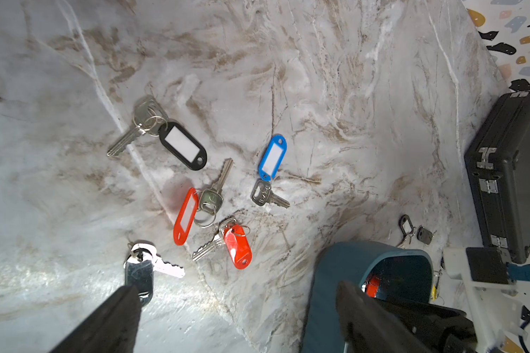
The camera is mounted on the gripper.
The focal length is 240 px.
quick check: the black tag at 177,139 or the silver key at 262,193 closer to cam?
the black tag
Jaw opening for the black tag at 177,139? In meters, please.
0.021 m
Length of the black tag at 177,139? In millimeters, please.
48 mm
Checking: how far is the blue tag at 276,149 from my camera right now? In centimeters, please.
24.9 cm
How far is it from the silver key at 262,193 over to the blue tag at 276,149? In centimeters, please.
4.6 cm
